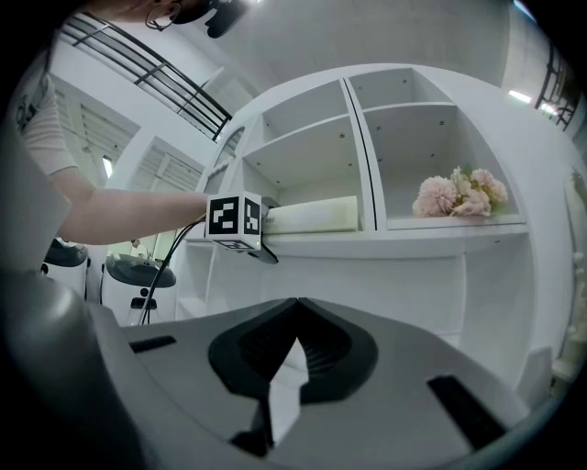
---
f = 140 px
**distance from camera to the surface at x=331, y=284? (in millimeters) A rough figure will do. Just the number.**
420

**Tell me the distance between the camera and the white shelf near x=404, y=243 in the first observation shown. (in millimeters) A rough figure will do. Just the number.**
187

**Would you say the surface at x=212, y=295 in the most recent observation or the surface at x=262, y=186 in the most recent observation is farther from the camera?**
surface at x=262, y=186 in the most recent observation

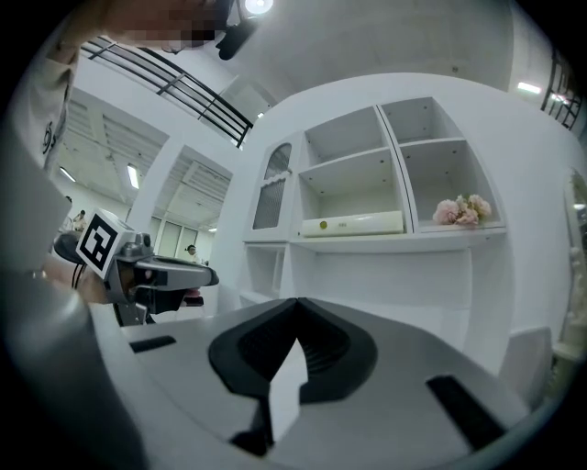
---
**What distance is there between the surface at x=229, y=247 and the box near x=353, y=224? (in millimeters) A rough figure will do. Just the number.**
1157

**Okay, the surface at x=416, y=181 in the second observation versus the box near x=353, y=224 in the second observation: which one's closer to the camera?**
box near x=353, y=224 in the second observation

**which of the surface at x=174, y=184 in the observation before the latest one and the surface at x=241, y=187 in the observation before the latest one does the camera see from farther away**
surface at x=174, y=184 in the observation before the latest one

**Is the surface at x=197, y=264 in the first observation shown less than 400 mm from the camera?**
No

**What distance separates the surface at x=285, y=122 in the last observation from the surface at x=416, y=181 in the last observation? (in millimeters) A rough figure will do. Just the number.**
1556

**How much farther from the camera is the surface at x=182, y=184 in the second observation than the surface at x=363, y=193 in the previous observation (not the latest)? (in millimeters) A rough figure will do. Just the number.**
2147

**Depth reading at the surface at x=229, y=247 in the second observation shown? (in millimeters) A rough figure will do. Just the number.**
1221

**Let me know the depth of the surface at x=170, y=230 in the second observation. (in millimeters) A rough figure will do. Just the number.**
4396

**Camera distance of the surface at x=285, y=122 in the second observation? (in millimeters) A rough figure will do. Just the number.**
1392

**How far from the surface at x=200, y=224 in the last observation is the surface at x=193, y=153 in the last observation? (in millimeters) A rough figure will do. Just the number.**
3663

